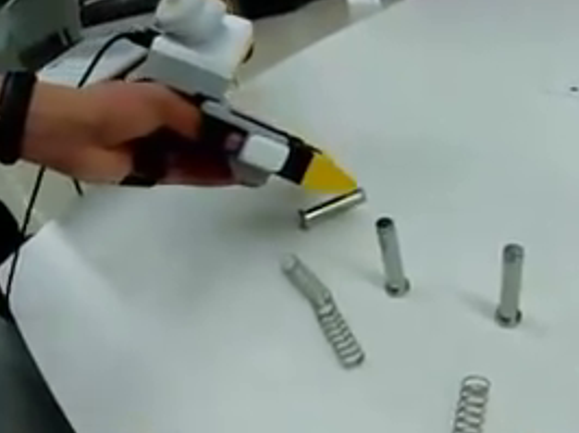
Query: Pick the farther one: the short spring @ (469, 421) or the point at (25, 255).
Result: The point at (25, 255)
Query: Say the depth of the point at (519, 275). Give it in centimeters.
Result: 23.0cm
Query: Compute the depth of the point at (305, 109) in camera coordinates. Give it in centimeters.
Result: 58.0cm
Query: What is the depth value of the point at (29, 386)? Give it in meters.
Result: 0.360m
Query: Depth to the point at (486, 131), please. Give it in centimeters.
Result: 42.8cm
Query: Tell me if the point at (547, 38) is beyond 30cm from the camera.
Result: Yes
